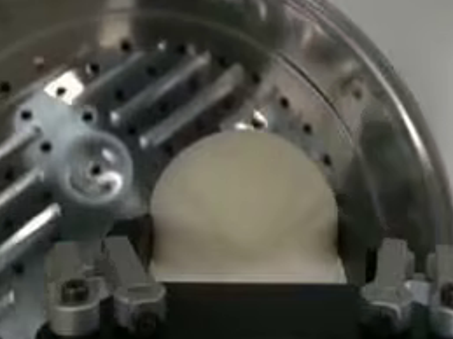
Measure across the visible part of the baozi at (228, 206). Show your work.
Actual span ~ 7.4 cm
Edges: (151, 206), (336, 206)
Apparent span = 336 - 151 = 185 px
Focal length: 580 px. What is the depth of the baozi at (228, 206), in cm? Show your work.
Depth = focal length * actual span / apparent span = 580 * 7.4 / 185 = 23.2 cm
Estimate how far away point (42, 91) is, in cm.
34.4
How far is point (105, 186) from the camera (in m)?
0.333
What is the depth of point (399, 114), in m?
0.299
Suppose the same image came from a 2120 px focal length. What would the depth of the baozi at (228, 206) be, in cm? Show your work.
Depth = focal length * actual span / apparent span = 2120 * 7.4 / 185 = 84.8 cm
